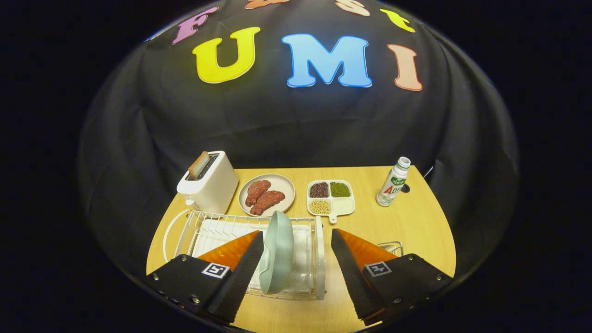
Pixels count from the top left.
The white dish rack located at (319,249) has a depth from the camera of 24.1 cm.
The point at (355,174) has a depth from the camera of 59.5 cm.
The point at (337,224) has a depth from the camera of 41.9 cm.
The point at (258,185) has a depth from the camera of 54.2 cm.
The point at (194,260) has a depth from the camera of 6.2 cm.
